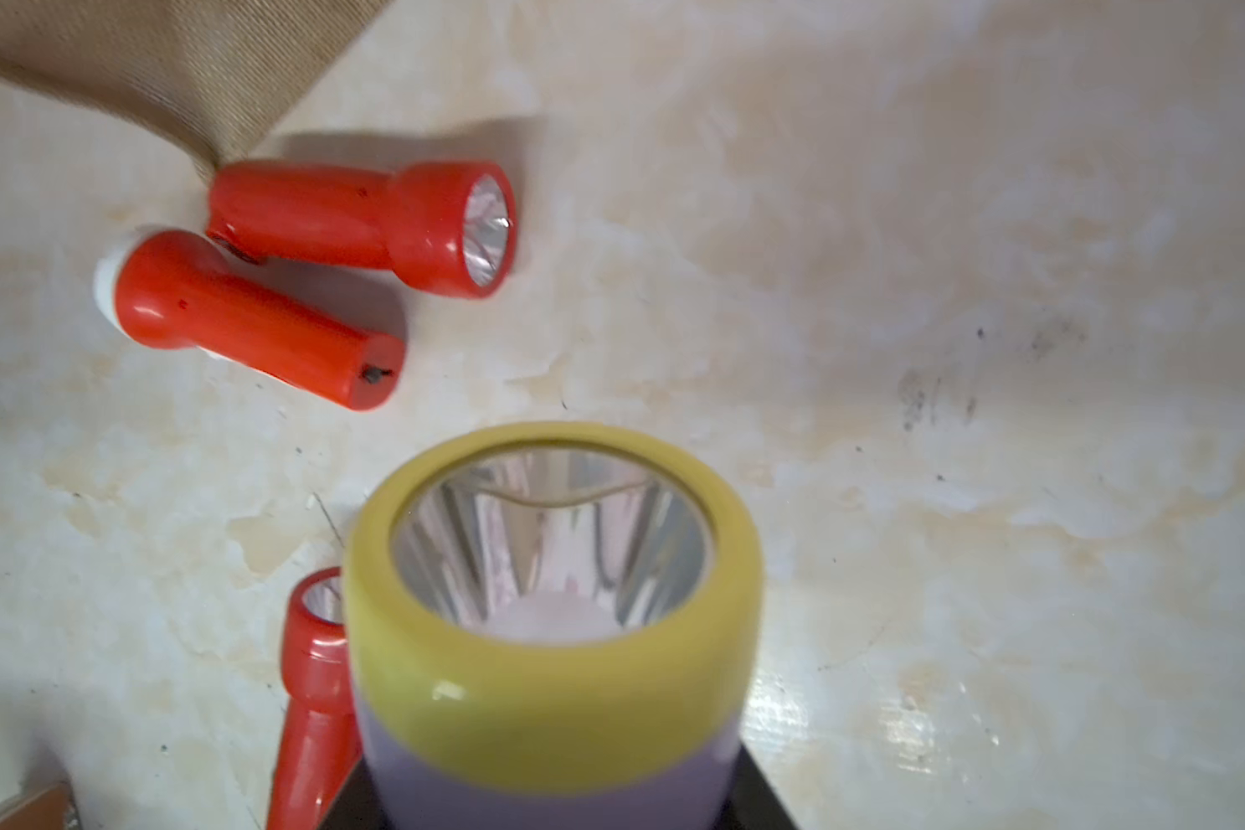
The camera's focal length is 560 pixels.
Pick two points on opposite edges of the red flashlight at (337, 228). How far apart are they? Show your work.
Real size ~ 12.2 cm
Edge pixels: (208, 227), (516, 230)
Size in the image = sqrt((516 - 208)**2 + (230 - 227)**2) = 308 px
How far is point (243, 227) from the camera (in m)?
0.22
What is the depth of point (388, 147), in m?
0.24
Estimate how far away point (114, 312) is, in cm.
22.2
